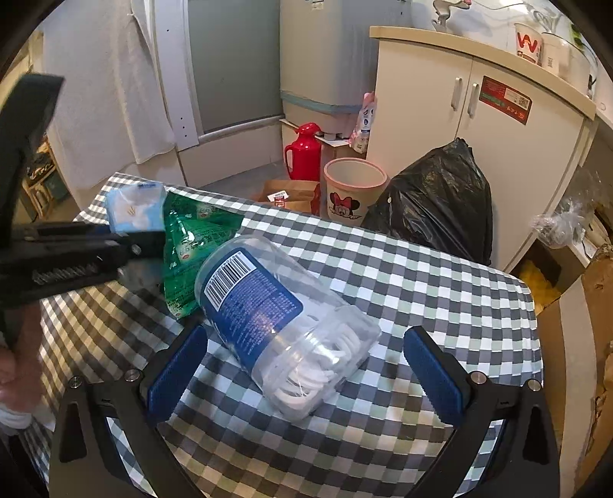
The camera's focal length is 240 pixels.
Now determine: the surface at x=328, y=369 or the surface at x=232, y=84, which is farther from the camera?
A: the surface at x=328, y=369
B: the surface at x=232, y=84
B
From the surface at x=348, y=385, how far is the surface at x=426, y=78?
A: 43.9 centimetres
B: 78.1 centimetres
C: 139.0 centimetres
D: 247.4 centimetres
B
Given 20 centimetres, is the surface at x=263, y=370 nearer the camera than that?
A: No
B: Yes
B
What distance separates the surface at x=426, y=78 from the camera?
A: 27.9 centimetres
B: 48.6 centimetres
B
